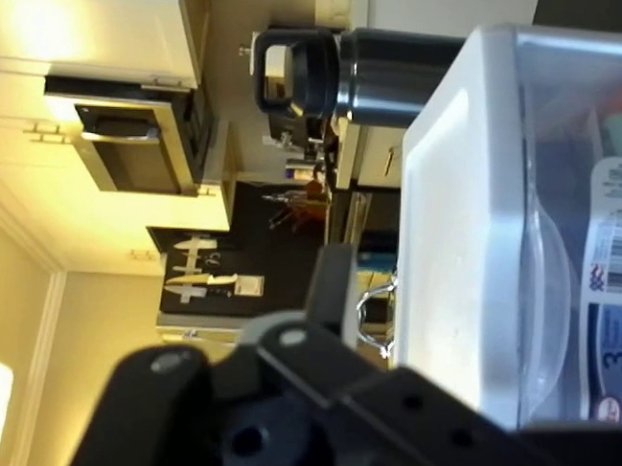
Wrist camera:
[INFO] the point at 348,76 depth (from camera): 0.556 m
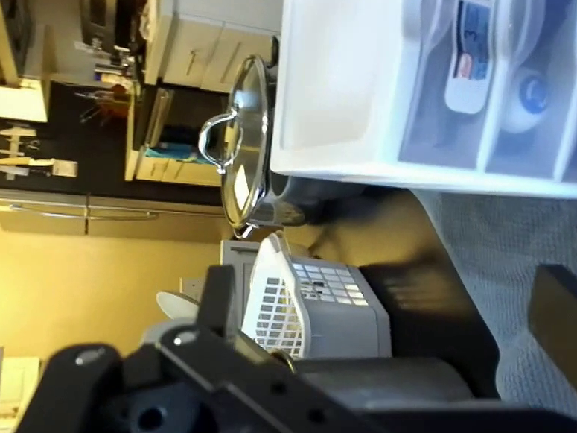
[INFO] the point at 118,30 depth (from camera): 2.600 m
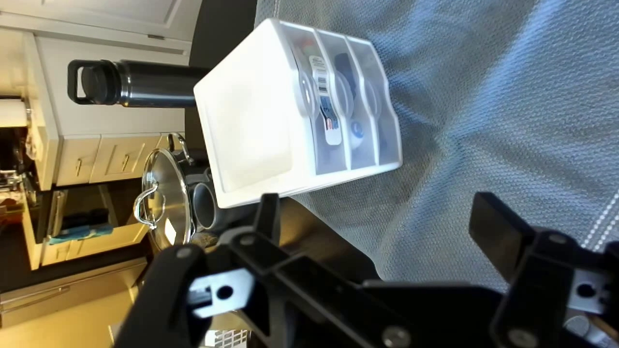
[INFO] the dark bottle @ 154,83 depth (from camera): 0.622 m
